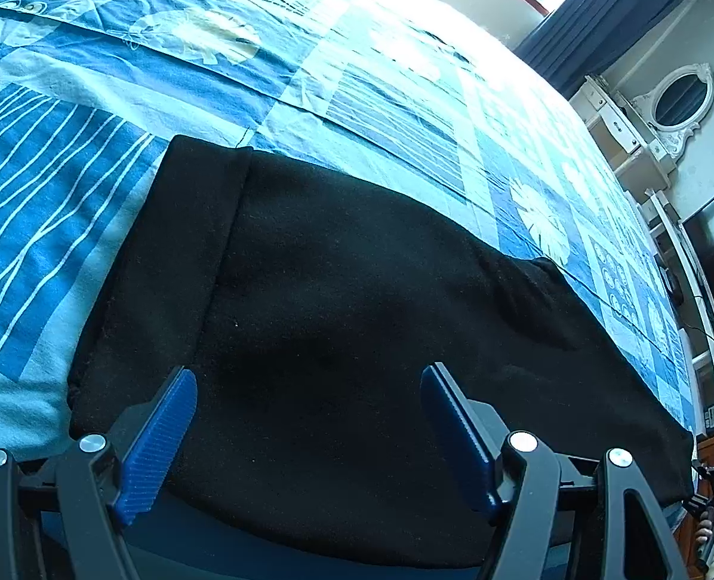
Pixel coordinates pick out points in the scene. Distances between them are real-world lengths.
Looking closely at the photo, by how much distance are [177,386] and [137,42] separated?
0.282 m

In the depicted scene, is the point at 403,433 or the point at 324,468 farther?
the point at 403,433

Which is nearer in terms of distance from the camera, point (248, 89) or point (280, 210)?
point (280, 210)

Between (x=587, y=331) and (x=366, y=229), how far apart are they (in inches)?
9.60

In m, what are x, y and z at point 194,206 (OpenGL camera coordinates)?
(-0.071, 0.037, -0.148)

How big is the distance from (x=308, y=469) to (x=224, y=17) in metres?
0.403

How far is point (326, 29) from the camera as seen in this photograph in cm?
37.5

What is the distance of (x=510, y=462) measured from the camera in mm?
71

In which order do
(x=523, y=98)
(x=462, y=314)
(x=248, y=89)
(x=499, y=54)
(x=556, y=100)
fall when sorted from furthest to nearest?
1. (x=556, y=100)
2. (x=499, y=54)
3. (x=523, y=98)
4. (x=248, y=89)
5. (x=462, y=314)

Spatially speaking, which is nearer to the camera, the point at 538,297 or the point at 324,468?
the point at 324,468

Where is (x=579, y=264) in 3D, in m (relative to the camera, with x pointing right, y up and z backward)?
(0.288, 0.029, -0.410)

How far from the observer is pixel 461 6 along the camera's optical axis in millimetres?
2212

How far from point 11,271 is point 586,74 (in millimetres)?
3595

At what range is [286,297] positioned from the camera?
0.154 metres

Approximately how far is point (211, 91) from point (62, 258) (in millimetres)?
166

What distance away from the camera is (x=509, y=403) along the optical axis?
210 millimetres

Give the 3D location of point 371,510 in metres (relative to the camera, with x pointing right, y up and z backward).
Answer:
(0.009, -0.092, -0.134)

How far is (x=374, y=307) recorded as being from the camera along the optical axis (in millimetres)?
173

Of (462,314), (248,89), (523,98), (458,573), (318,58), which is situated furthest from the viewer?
(523,98)

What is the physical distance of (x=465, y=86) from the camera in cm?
52.2

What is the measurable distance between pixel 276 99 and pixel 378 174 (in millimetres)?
99

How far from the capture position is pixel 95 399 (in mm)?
98

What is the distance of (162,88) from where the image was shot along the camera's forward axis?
0.199m
